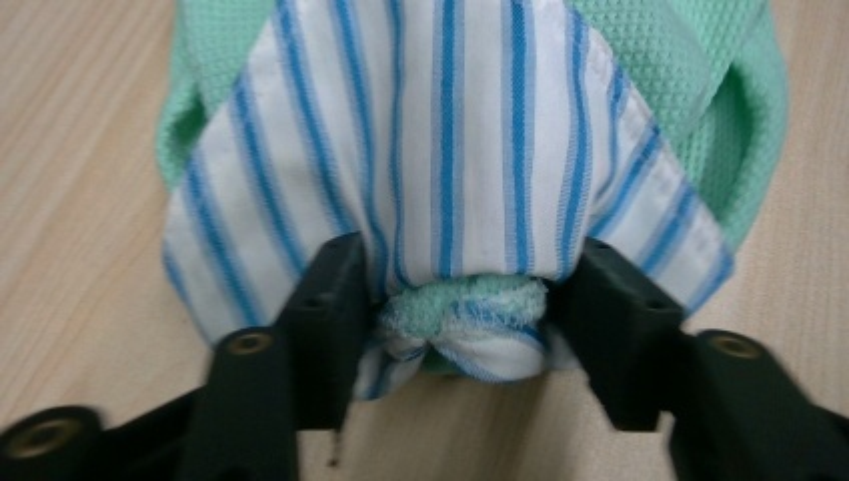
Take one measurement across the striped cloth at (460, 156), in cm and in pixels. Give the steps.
Actual size ≈ 9.5 cm
Opposite edges: (185, 175), (664, 143)
Apparent size = sqrt((664 - 185)^2 + (175 - 143)^2) = 480 px
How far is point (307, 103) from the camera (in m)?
0.087
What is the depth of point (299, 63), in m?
0.086
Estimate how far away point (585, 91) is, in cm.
7.9
